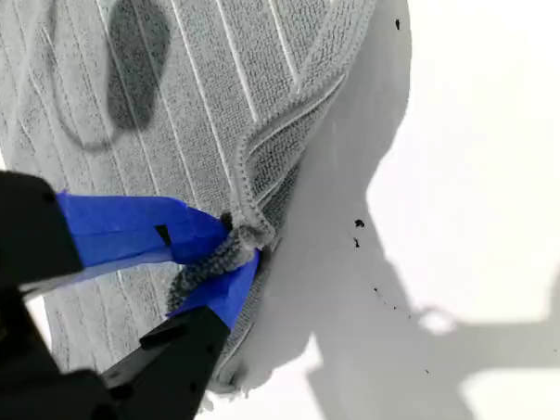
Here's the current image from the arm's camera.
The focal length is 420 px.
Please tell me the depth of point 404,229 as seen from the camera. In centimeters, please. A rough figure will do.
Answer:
About 16 centimeters.
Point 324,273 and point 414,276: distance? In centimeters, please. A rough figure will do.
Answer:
About 4 centimeters.
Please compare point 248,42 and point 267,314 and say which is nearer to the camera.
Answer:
Point 248,42.
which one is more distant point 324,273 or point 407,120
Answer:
Point 324,273.
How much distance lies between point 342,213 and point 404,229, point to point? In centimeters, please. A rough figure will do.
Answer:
About 3 centimeters.
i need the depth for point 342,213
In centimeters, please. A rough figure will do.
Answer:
About 17 centimeters.
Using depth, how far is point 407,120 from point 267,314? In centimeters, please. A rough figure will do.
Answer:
About 11 centimeters.
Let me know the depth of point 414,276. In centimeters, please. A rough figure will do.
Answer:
About 16 centimeters.
